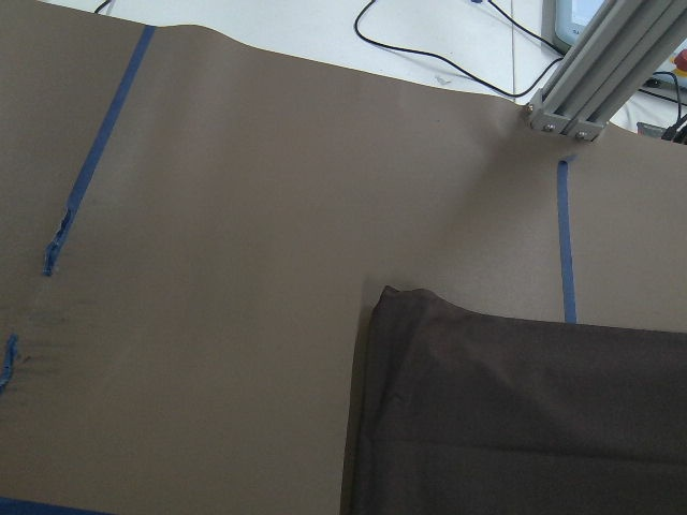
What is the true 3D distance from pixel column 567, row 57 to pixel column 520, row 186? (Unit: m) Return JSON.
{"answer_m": 0.115}

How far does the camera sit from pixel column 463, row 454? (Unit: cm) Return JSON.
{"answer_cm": 34.4}

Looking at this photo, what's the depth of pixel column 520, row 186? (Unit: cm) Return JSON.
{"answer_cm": 45.2}

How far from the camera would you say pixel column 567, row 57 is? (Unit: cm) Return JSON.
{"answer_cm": 42.8}

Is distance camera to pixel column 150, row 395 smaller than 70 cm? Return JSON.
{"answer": true}

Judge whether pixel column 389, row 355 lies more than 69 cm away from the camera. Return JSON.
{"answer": false}

